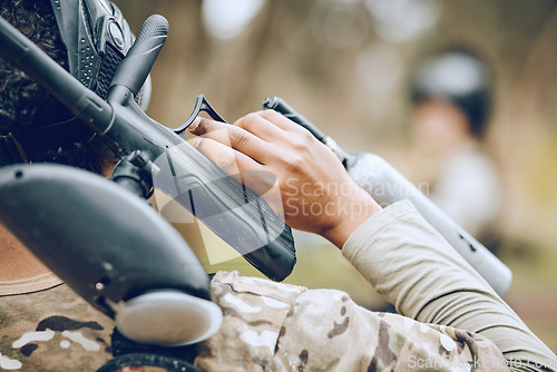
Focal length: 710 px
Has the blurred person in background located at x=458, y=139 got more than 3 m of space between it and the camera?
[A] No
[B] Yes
A
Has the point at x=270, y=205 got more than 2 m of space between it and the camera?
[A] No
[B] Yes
A
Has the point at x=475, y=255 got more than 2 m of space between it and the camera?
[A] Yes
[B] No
B
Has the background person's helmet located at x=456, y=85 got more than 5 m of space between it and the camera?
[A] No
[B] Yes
A
